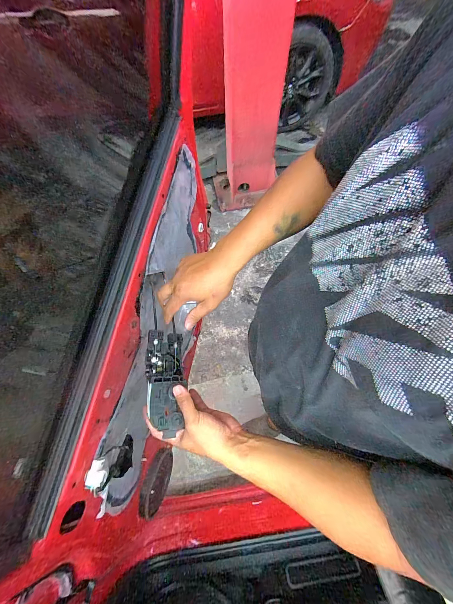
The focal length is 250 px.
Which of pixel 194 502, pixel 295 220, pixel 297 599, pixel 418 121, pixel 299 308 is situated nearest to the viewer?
pixel 418 121

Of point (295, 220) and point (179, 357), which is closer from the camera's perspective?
point (295, 220)

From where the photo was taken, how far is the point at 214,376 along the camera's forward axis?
4.389ft

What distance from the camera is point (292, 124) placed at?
7.506 feet

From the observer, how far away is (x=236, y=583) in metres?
0.77

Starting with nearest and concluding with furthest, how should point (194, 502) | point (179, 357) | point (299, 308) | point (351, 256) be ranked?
point (351, 256) → point (299, 308) → point (179, 357) → point (194, 502)

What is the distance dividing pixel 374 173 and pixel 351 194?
0.083ft

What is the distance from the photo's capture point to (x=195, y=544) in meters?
0.79

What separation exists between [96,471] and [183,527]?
2.085 ft

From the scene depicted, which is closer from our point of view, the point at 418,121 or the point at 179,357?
the point at 418,121

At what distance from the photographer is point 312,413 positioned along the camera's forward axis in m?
0.35

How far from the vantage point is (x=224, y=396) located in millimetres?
1281

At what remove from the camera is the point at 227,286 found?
412 mm

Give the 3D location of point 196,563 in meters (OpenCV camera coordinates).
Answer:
(-0.093, 0.809, 0.777)

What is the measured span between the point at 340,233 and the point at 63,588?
0.73 meters

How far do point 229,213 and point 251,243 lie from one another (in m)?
1.53

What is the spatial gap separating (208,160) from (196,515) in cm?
204.8

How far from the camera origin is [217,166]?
76.87 inches

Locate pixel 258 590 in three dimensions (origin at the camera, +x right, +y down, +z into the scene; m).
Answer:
(0.095, 0.867, 0.754)

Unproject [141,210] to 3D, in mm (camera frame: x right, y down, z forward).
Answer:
(-198, -215, 588)

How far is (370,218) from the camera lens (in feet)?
0.74

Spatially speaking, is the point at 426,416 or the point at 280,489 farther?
the point at 280,489

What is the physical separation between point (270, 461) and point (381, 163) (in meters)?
0.38
